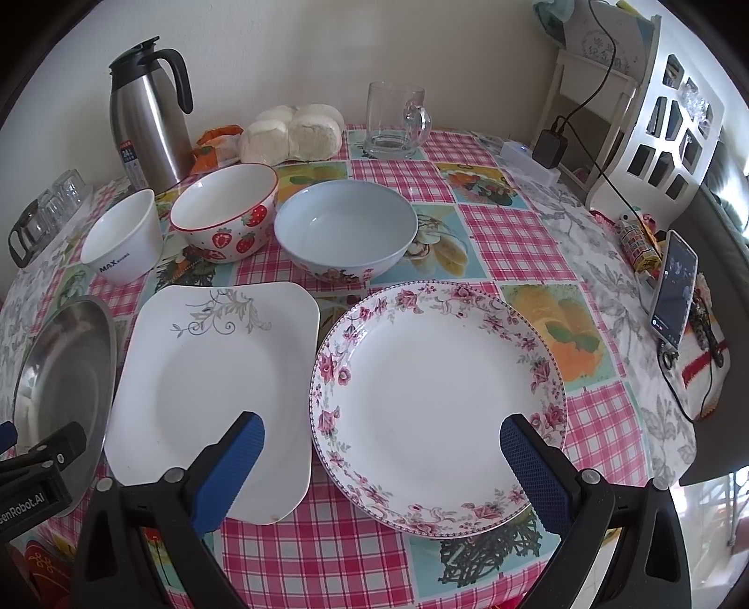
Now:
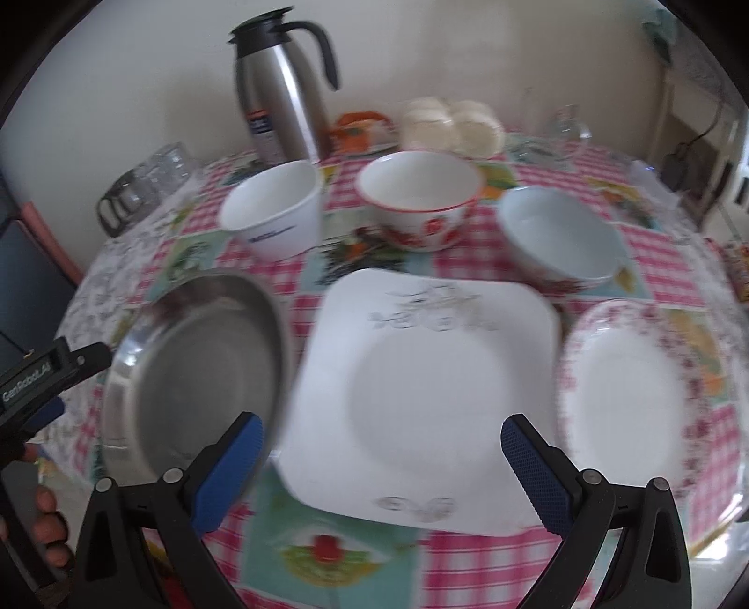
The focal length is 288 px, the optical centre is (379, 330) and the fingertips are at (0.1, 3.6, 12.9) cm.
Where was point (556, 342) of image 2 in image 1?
[320, 334]
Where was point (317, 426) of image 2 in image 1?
[133, 427]
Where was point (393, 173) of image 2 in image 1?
[201, 194]
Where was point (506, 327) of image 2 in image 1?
[276, 325]
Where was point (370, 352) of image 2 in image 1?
[172, 359]
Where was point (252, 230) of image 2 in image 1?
[98, 262]
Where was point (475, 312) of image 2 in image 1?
[251, 314]
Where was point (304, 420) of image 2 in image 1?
[124, 422]
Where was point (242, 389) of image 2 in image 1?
[97, 401]
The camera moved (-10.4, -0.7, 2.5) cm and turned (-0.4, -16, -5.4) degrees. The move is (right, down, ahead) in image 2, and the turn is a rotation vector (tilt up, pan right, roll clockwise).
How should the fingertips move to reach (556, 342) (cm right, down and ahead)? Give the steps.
Match in image 1: (320, 334)
Lens distortion: too large to triangulate
Depth by eye ≈ 16.4 cm
Right of the camera ≈ 11.6 cm
Down from the camera ≈ 0.8 cm
Offset = (right, down, depth) − fingertips = (11.6, 0.8, 16.4) − (0.1, 3.6, 12.9) = (11.5, -2.8, 3.5) cm
Between the fingers? no
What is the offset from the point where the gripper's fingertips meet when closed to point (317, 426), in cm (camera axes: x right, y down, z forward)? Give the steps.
Match in image 1: (133, 427)
Lens distortion: too large to triangulate
Depth by eye ≈ 17.0 cm
Right of the camera ≈ -3.9 cm
Down from the camera ≈ 6.0 cm
Offset = (right, down, depth) − fingertips = (-3.9, 6.0, 17.0) − (0.1, 3.6, 12.9) = (-4.0, 2.4, 4.1) cm
Between the fingers? no
